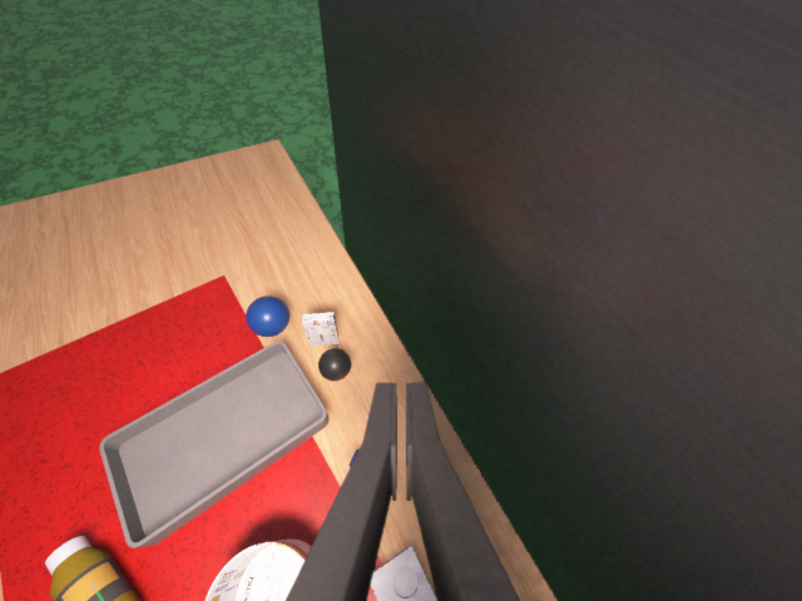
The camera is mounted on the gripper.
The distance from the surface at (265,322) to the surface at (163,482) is 20.5 cm.
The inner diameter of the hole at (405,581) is 2.5 cm.
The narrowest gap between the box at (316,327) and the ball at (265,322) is 3.1 cm.
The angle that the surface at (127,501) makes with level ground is 89 deg.
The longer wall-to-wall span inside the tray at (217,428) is 21.0 cm.
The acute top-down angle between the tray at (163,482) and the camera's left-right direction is 37 deg.
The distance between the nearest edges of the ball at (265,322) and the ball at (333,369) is 6.7 cm.
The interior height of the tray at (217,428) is 2.6 cm.
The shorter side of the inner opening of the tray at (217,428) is 11.6 cm.
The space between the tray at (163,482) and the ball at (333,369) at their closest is 1.8 cm.
